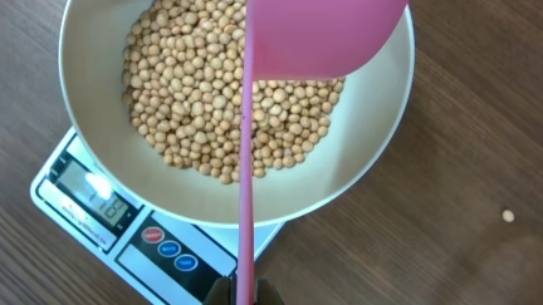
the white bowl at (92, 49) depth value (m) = 0.208
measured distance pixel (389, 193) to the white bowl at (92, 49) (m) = 0.211
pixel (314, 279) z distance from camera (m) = 0.285
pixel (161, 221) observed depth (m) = 0.265
